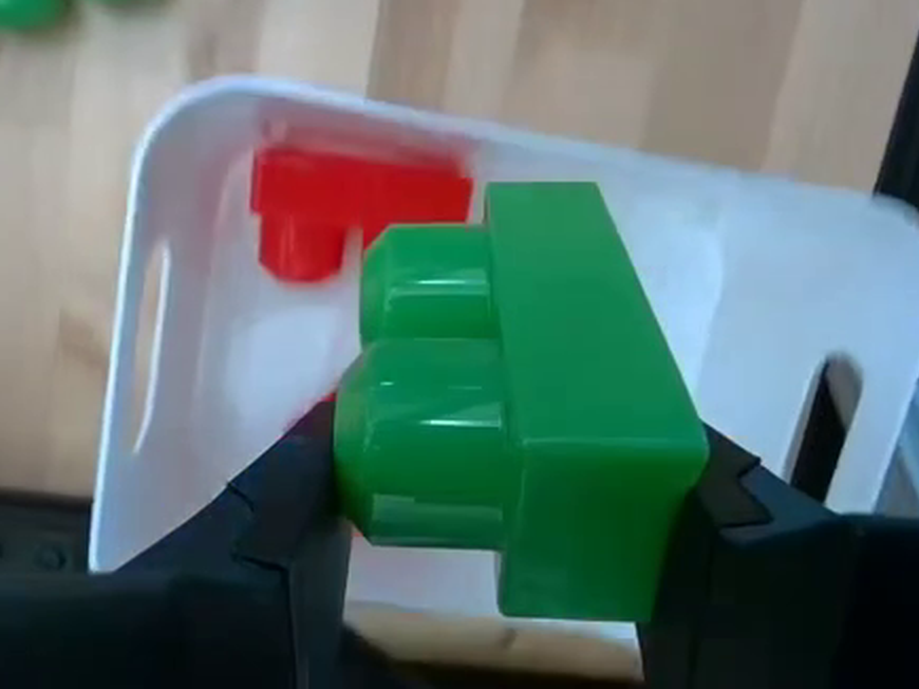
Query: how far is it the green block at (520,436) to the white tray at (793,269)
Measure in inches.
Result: 7.1
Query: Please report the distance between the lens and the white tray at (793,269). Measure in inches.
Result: 8.2
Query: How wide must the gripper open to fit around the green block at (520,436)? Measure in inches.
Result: 1.5
